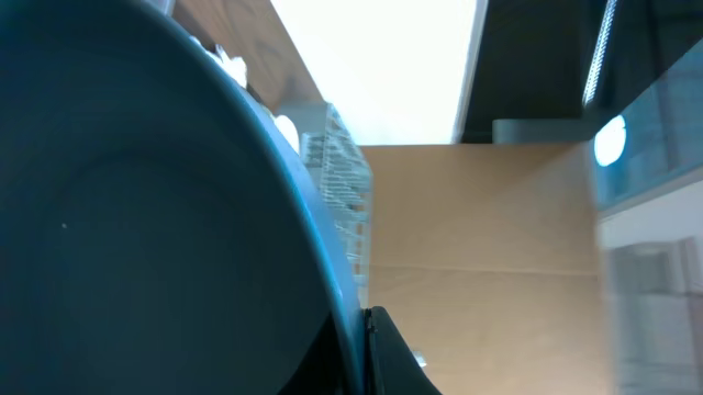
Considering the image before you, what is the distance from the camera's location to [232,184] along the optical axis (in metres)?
0.12

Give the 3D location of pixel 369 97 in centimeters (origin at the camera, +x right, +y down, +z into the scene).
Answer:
(4.1, -26.9, 94.6)

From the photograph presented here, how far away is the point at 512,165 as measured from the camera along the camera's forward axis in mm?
1160

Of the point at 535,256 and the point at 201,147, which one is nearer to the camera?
the point at 201,147

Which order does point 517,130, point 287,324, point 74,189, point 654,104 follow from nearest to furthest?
point 287,324 < point 74,189 < point 517,130 < point 654,104

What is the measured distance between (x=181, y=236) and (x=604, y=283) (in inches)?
48.71

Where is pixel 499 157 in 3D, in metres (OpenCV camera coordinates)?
(0.478, -0.135, 1.173)

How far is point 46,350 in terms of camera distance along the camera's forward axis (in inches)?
5.49

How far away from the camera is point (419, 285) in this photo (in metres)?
1.12

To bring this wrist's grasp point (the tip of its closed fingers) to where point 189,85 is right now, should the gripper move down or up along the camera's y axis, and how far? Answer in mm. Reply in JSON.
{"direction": "up", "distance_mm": 67}

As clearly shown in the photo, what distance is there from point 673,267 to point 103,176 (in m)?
3.63

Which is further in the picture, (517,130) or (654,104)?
(654,104)

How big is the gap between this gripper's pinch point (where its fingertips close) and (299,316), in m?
0.02

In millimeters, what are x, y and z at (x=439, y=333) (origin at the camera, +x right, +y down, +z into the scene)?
(261, 410, 1083)

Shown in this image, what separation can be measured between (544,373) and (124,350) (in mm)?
1173

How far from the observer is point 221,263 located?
0.13m

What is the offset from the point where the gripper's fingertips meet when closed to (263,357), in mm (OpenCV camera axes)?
(-30, 19, 24)

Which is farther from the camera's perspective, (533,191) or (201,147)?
(533,191)

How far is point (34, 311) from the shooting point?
13.9 cm

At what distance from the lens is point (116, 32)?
0.322ft

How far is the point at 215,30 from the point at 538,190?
3.391 feet

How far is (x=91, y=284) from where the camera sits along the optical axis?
138 mm

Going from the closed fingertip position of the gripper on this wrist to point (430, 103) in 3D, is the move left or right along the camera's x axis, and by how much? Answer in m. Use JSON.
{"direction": "right", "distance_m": 0.206}

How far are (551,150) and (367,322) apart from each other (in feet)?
4.11

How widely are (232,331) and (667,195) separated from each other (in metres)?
2.49

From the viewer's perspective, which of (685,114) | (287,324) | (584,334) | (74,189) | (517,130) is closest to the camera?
(287,324)

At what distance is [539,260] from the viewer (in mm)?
1086
